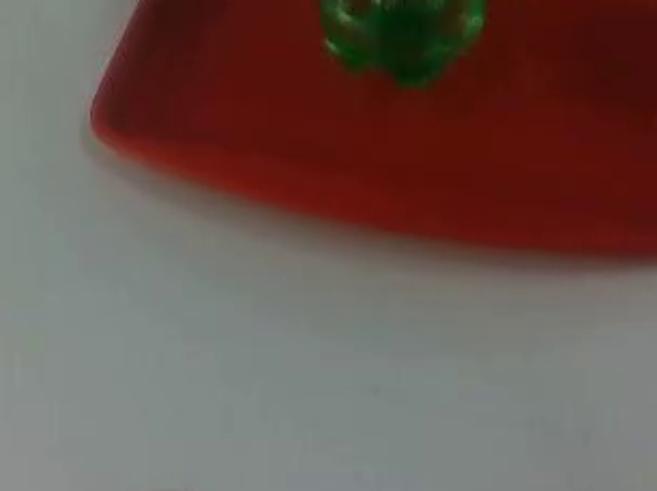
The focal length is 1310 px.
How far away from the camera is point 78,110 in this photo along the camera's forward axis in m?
0.541

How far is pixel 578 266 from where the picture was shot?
49.7 cm

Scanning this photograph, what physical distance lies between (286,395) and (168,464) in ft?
0.157

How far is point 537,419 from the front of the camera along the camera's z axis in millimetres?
455

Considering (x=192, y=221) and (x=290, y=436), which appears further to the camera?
(x=192, y=221)

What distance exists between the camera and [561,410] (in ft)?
1.500

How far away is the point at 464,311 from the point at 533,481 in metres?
0.070

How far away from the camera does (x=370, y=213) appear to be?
490mm

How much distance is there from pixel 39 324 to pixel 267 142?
0.120m

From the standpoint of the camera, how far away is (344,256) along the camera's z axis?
49.7cm

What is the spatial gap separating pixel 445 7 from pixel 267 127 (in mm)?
96

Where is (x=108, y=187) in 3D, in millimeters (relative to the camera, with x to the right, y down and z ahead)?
(-87, -23, 515)

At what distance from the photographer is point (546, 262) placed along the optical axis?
49.8cm

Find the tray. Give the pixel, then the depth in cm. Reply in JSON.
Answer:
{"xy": [561, 166], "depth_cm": 52.3}

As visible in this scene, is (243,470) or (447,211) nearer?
(243,470)

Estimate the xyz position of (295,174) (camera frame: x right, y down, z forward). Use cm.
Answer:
(-1.3, -2.7, 50.6)

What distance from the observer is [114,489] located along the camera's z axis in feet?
1.420

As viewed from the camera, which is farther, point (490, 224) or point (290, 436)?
point (490, 224)
